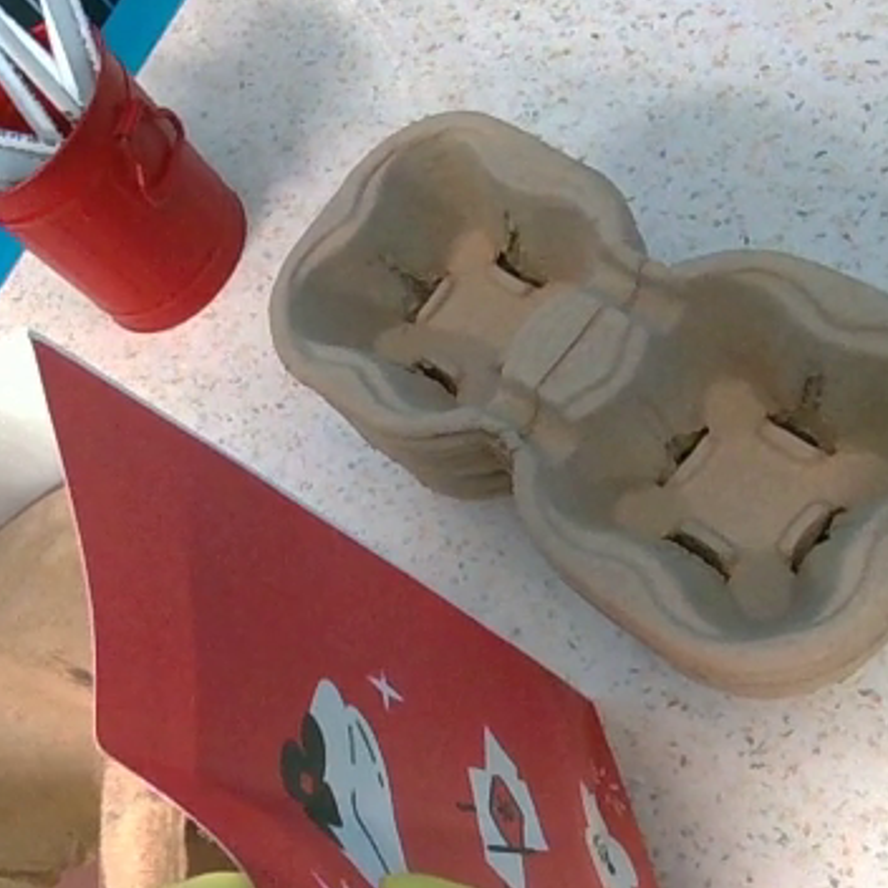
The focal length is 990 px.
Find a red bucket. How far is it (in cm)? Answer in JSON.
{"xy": [127, 215], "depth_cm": 43.5}
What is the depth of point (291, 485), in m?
0.43
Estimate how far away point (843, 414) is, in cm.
26.8
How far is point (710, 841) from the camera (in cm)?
30.6
